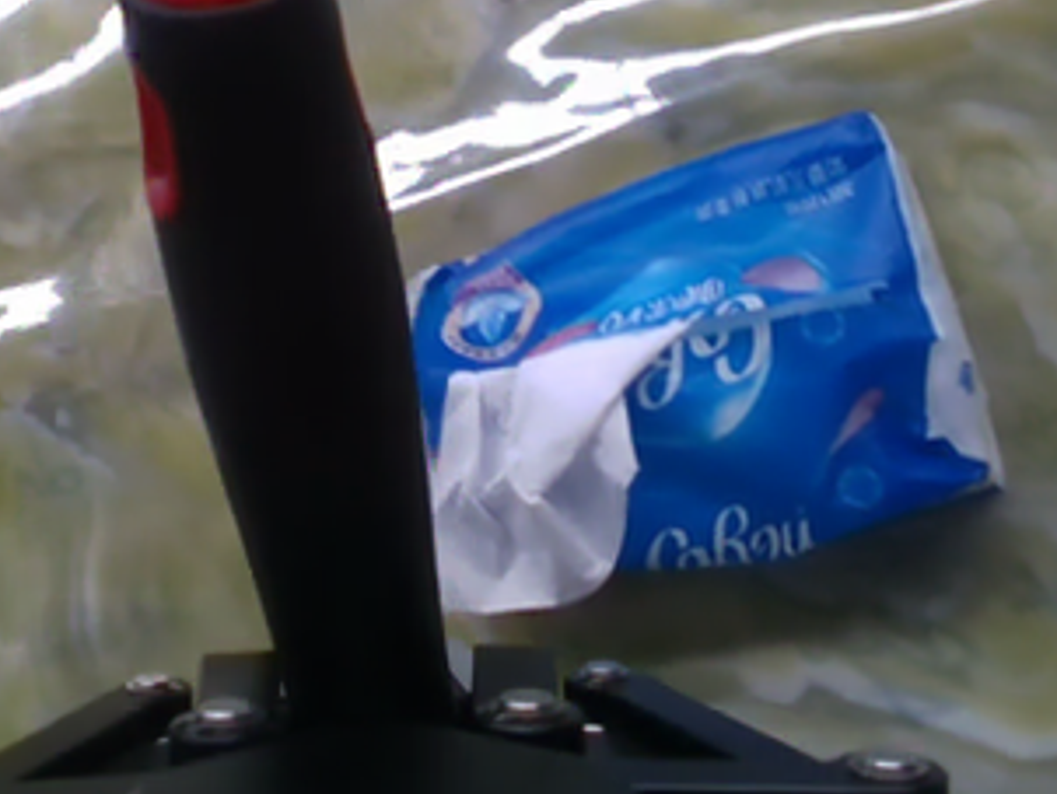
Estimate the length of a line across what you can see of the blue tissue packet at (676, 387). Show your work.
Real span ≈ 10.7 cm
Edge pixels: (609, 192), (739, 566)
Span in pixels = sqrt((739 - 609)^2 + (566 - 192)^2) = 396 px
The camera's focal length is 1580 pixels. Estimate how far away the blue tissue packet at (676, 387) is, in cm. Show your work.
Distance = focal length * real span / span in pixels = 1580 * 10.7 / 396 = 42.7 cm
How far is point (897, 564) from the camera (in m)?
0.410
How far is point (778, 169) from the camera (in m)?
0.418
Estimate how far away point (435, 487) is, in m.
0.423
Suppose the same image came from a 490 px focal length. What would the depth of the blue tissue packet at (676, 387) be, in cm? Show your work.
Distance = focal length * real span / span in pixels = 490 * 10.7 / 396 = 13.2 cm
